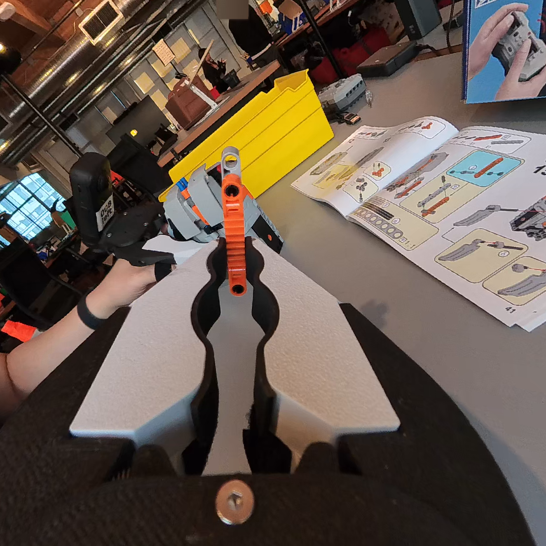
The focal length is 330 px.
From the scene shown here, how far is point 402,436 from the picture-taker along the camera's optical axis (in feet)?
0.217

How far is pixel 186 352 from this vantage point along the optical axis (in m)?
0.079

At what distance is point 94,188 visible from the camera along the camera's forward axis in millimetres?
317

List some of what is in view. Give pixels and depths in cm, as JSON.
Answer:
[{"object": "orange toothed bar", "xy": [234, 231], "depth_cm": 13.1}, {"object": "model", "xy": [200, 205], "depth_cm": 30.3}]

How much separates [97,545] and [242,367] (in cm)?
22.0

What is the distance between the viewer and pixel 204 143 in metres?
0.655

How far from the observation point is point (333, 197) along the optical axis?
0.341 m

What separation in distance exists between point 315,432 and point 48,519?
4.6 centimetres

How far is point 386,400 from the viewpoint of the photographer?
72mm

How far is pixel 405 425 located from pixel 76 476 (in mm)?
61

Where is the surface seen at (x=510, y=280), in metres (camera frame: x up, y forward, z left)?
(-0.004, 0.186, -0.121)

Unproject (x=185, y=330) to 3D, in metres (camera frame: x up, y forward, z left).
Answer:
(-0.015, 0.085, 0.024)

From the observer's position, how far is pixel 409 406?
2.82 inches

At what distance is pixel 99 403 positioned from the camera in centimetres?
6.6

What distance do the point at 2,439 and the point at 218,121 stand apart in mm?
1762
